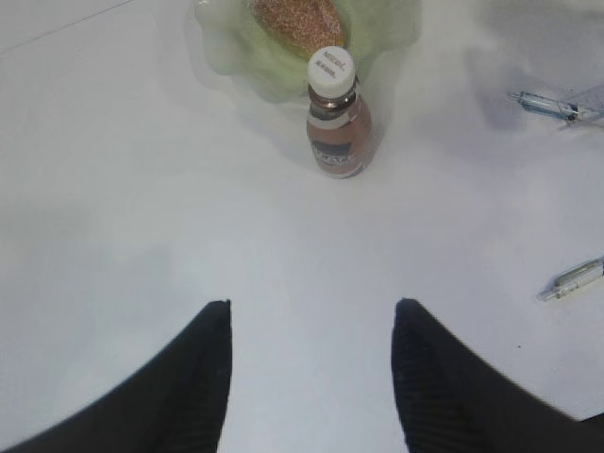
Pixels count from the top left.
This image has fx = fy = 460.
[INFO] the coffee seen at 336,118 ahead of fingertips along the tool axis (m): 0.254
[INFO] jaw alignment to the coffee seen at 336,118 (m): right by 0.021; up by 0.012
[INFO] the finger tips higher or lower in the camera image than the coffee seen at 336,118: lower
